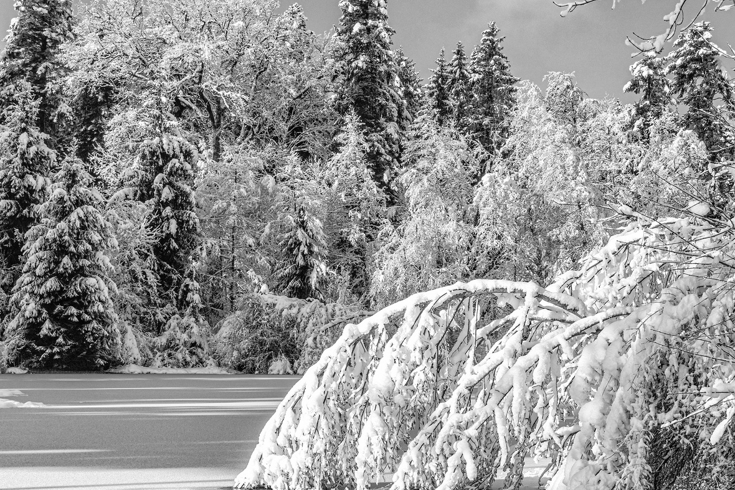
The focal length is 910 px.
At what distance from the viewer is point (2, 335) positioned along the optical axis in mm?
26492

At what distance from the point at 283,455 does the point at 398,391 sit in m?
1.09

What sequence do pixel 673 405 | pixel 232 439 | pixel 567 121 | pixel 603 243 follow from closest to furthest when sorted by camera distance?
pixel 673 405 → pixel 232 439 → pixel 603 243 → pixel 567 121

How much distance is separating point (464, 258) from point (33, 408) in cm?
1393

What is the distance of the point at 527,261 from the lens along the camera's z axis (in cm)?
2438

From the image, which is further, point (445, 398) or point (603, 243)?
point (603, 243)

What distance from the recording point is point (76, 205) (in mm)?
26736

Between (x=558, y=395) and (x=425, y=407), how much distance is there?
109 cm

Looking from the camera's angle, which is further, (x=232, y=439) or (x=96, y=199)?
(x=96, y=199)

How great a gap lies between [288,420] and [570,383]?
2.26 metres

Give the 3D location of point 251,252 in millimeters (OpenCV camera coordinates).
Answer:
(-3953, 259, 31164)

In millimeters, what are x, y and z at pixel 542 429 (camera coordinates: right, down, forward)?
(1107, 1169, 5693)

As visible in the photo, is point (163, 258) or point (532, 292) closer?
point (532, 292)

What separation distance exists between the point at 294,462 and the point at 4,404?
945 centimetres

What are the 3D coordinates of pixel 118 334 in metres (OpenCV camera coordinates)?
(-7.18, 2.60, 26.51)

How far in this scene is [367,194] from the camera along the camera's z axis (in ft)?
104

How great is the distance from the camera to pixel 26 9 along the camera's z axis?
3476 centimetres

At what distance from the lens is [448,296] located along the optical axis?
6.27m

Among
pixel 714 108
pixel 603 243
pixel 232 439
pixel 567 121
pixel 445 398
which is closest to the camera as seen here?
pixel 714 108

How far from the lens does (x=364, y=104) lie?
38.5 m

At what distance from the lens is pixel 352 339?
640cm

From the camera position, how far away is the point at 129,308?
93.5 ft

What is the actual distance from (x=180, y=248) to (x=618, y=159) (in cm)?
1418
